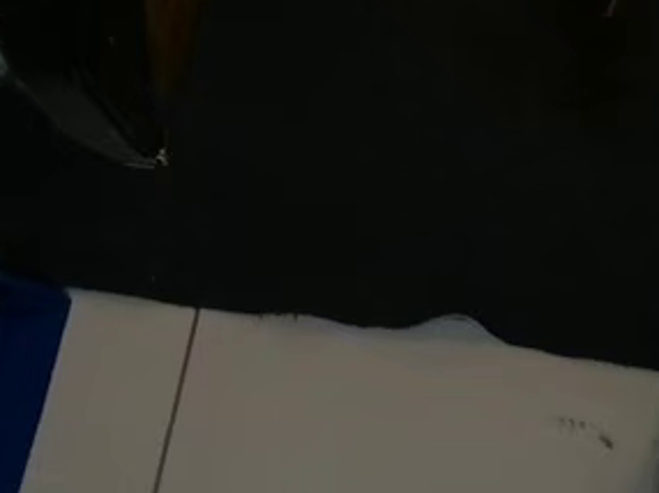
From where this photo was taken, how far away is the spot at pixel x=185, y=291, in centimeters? It's about 65.3 cm away.
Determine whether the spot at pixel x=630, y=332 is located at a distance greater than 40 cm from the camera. yep
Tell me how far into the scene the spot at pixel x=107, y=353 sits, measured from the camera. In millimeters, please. Estimated at 655 mm.
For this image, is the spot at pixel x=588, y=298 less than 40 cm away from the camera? nope
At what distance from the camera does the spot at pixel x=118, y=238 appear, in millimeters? I'd say 672 mm.
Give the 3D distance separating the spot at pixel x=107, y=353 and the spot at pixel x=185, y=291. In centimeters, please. It's about 7.2 cm.
